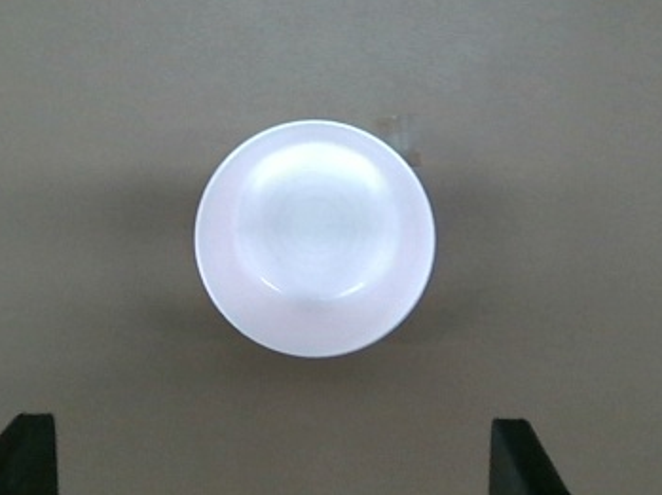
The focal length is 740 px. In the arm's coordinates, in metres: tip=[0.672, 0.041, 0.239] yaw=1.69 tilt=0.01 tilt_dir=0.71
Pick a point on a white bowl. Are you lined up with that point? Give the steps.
White bowl: pixel (313, 226)
Going straight down, the gripper lands at: (303, 223)
Error right in the image ≈ 0.006 m
Error up in the image ≈ -0.002 m
Image right, in the arm's axes = (cos(yaw), sin(yaw)) = (cos(1.69), sin(1.69)) = (-0.119, 0.993)
Image up, in the arm's axes = (-sin(yaw), cos(yaw)) = (-0.993, -0.119)
Move = error right × image right + error up × image up = 0.006 × (-0.119, 0.993) + (-0.002) × (-0.993, -0.119) = (0.001, 0.006) m
New position = tip + move = (0.672, 0.041) + (0.001, 0.006) = (0.673, 0.047) m
Distance to move = √(0.001² + 0.006²) = 0.006 m
Lined up (within 0.02 m)? 0.006 < 0.02, so yes
